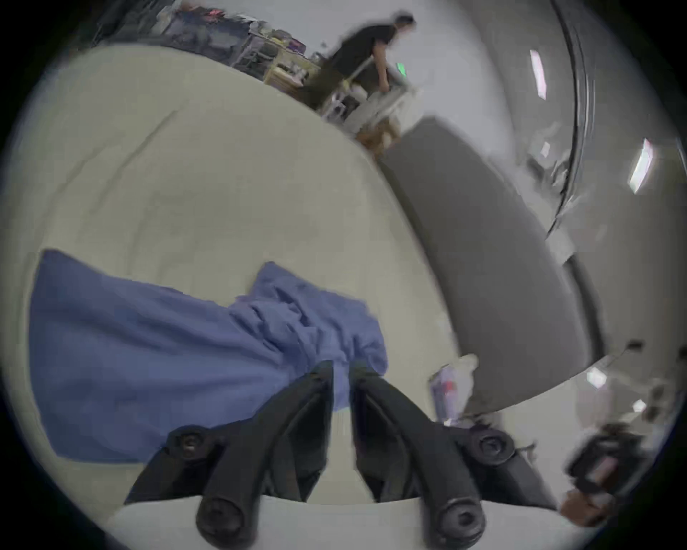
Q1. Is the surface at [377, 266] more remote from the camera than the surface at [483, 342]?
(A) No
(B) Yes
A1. (A)

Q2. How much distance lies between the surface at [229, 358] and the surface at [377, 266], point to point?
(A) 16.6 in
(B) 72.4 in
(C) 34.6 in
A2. (A)

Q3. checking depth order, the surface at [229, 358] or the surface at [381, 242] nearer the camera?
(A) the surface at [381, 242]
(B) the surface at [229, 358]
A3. (B)

